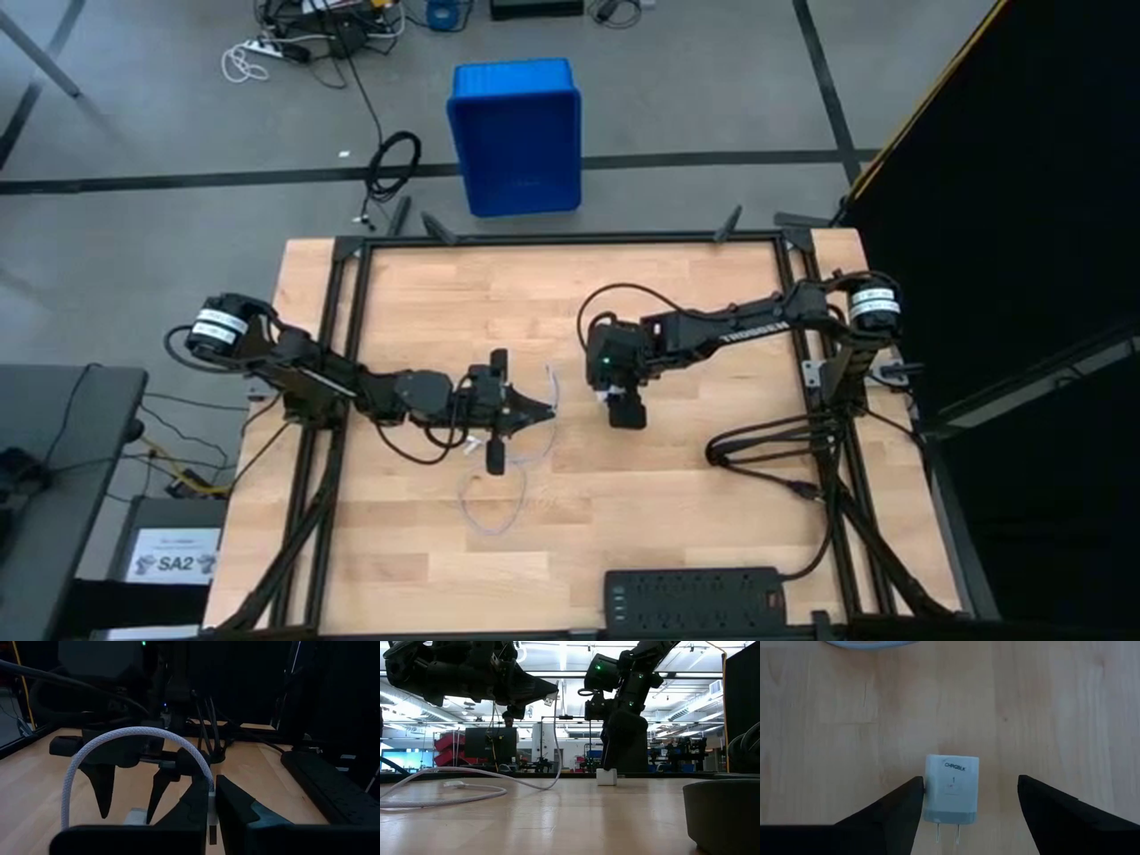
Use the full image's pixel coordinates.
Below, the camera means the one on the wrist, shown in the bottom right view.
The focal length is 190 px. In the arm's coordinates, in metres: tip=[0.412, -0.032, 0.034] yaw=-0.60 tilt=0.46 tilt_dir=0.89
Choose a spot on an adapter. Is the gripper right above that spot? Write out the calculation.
Adapter: pixel (951, 789)
Going straight down, the gripper lands at: (970, 780)
Error right in the image ≈ -0.011 m
Error up in the image ≈ -0.005 m
Image right, in the arm's axes = (cos(yaw), sin(yaw)) = (cos(-0.60), sin(-0.60)) = (0.825, -0.565)
Image up, in the arm's axes = (-sin(yaw), cos(yaw)) = (0.565, 0.825)
Move = error right × image right + error up × image up = -0.011 × (0.825, -0.565) + (-0.005) × (0.565, 0.825) = (-0.012, 0.002) m
Goal = tip + move = (0.412, -0.032) + (-0.012, 0.002) = (0.400, -0.030) m
Length of the move = √((-0.012)² + 0.002²) = 0.012 m
Lined up (within 0.02 m)? 0.012 < 0.02, so yes
